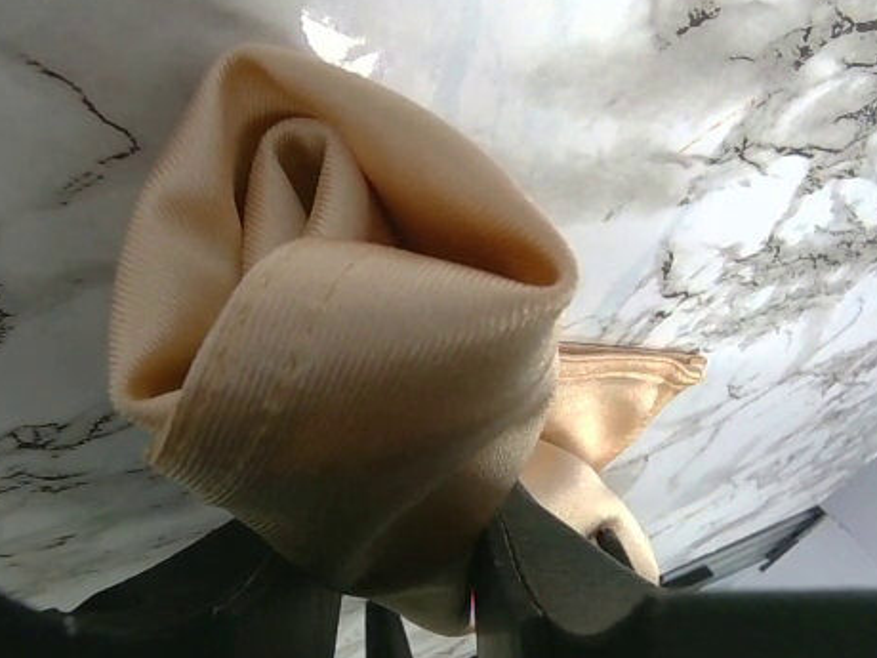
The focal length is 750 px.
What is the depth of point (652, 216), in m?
0.15
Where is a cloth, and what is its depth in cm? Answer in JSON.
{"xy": [342, 287], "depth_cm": 7.4}
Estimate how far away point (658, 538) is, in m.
0.39
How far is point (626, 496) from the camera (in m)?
0.29
